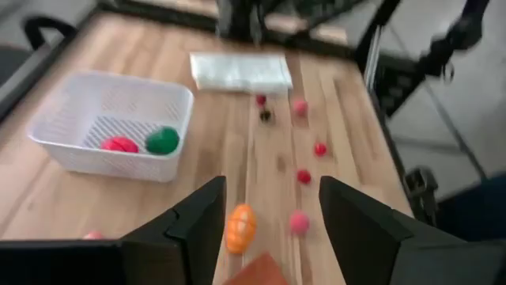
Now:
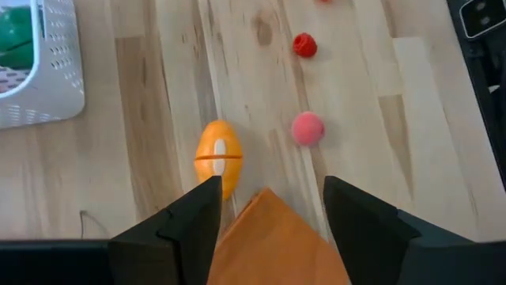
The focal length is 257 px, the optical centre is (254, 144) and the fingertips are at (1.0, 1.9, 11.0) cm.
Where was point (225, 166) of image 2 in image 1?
[244, 228]
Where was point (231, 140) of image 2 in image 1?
[251, 215]
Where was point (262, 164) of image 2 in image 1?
[267, 239]
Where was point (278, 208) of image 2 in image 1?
[272, 267]
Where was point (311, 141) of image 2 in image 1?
[300, 230]
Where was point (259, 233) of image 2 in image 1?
[256, 281]
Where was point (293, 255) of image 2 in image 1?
out of view
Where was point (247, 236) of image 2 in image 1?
[247, 280]
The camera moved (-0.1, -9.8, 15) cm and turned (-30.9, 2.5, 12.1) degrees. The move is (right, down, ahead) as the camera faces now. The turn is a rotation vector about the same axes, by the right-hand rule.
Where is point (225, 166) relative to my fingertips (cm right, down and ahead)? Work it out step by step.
In image 1: (244, 228)
Lens distortion: small
With the camera's turn undone = (244, 228) rotated by (30.9, -2.5, -12.1) degrees = (236, 88)
Parallax in y = 88 - 166 = -78 px
Pixels from centre = 88 - 144 = -56 px
Depth = (focal length · move down - pixels from centre · move ahead) / parallax = (257 · (-9.8) - (-56) · 15) / (-78) = (-2518.6 - (-840)) / (-78) = -1678.6 / (-78) = 21.5 cm
Right of the camera = (x - centre x) · depth / focal length = (225 - 254) · 21.5 / 257 = -2.4 cm
Down from the camera = (y - centre y) · depth / focal length = (166 - 144) · 21.5 / 257 = 1.8 cm
Offset = (right, down, depth) - fingertips = (-2.4, 1.8, 21.5) - (1.0, 1.9, 11.0) = (-3.4, -0.1, 10.5) cm
Between the fingers? no
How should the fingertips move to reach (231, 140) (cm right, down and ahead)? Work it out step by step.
In image 1: (251, 215)
Lens distortion: small
With the camera's turn undone = (251, 215) rotated by (30.9, -2.5, -12.1) degrees = (240, 74)
Parallax in y = 74 - 140 = -66 px
Pixels from centre = 74 - 144 = -70 px
Depth = (focal length · move down - pixels from centre · move ahead) / parallax = (257 · (-9.8) - (-70) · 15) / (-66) = (-2518.6 - (-1050)) / (-66) = -1468.6 / (-66) = 22.3 cm
Right of the camera = (x - centre x) · depth / focal length = (231 - 254) · 22.3 / 257 = -2.0 cm
Down from the camera = (y - centre y) · depth / focal length = (140 - 144) · 22.3 / 257 = -0.3 cm
Offset = (right, down, depth) - fingertips = (-2.0, -0.3, 22.3) - (1.0, 1.9, 11.0) = (-3.0, -2.2, 11.3) cm
Between the fingers? no
